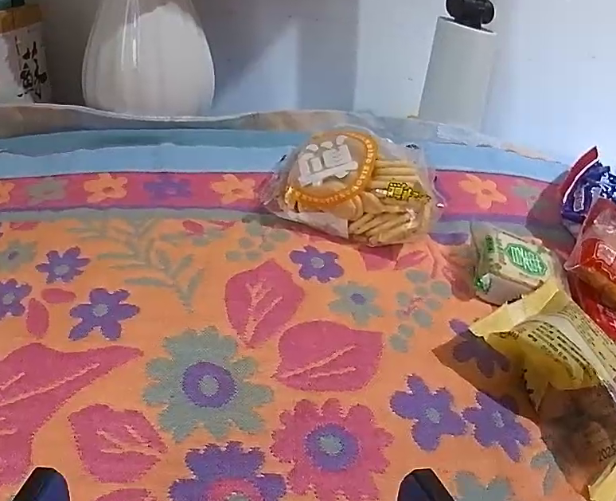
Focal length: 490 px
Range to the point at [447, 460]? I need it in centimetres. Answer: 15.2
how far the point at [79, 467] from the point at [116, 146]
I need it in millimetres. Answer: 223
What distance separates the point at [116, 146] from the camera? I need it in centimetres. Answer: 29.8
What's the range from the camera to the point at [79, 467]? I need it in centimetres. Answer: 13.0
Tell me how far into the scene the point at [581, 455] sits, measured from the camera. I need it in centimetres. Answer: 15.6
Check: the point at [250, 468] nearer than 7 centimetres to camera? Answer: No
